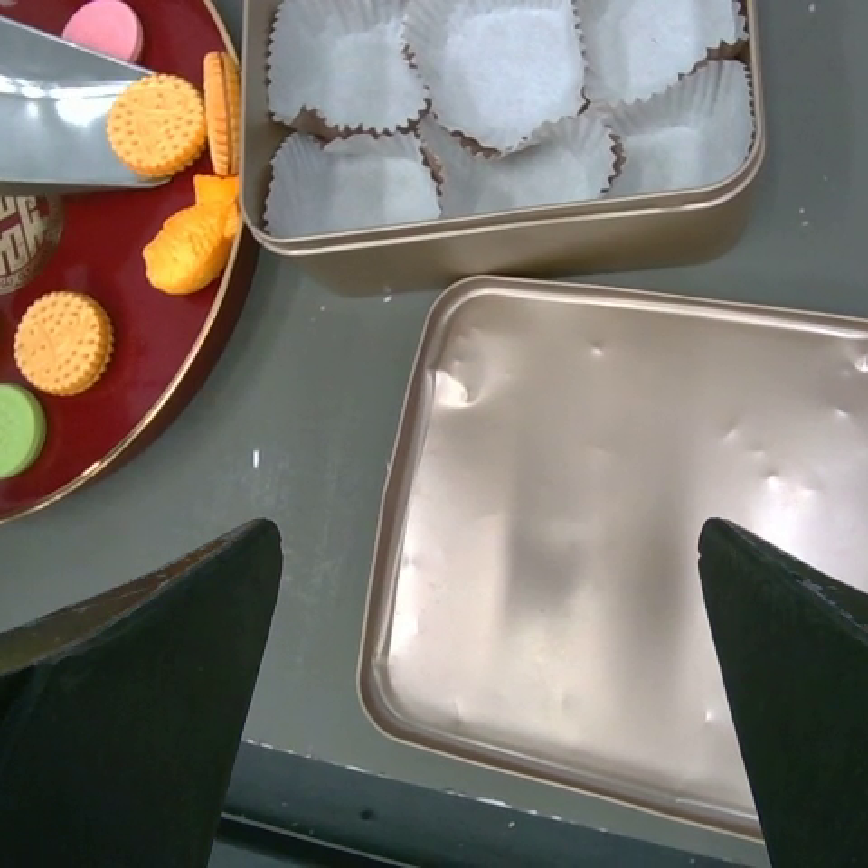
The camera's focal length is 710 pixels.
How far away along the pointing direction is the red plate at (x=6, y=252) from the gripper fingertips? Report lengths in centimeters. ~21.3 centimeters
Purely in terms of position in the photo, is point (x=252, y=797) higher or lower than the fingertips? lower
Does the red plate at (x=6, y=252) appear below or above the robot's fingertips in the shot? above
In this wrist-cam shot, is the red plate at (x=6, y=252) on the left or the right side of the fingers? left
